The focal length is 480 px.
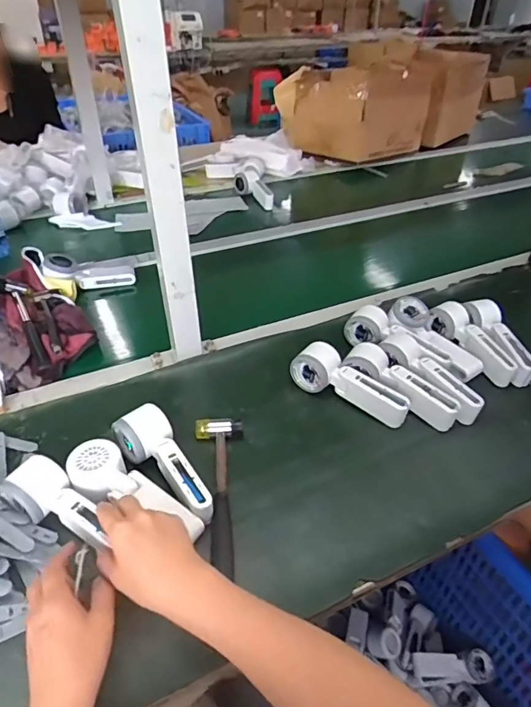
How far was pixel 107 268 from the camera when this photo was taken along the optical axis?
93.5cm

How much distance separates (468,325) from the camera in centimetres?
75.8

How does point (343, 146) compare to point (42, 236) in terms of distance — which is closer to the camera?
point (42, 236)

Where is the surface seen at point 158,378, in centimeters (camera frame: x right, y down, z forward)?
(-15.9, 3.7, 70.6)

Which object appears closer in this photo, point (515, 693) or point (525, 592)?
point (525, 592)

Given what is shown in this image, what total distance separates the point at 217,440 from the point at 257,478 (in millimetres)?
72

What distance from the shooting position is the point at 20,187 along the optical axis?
1156 millimetres

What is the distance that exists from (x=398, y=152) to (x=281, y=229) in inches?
22.54

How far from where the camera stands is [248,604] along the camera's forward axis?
0.39 metres

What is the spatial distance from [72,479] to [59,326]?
325 millimetres

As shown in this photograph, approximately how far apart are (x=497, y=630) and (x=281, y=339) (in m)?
0.76

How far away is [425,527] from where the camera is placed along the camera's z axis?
20.73 inches

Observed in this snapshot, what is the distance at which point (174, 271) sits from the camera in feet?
2.07

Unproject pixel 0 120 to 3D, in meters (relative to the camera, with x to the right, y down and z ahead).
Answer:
(-0.912, -0.800, 1.633)

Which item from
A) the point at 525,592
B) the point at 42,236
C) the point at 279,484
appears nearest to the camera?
the point at 279,484

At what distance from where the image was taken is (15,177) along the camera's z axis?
1.15 m

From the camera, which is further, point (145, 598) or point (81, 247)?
point (81, 247)

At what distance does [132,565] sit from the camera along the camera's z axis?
16.01 inches

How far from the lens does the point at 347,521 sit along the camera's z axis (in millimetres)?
526

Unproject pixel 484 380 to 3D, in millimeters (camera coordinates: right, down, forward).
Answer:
(333, 42, 725)

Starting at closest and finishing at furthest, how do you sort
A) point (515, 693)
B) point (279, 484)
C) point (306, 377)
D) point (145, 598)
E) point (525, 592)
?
1. point (145, 598)
2. point (279, 484)
3. point (306, 377)
4. point (525, 592)
5. point (515, 693)

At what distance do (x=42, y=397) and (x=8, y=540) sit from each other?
0.24m

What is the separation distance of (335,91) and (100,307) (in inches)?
39.86
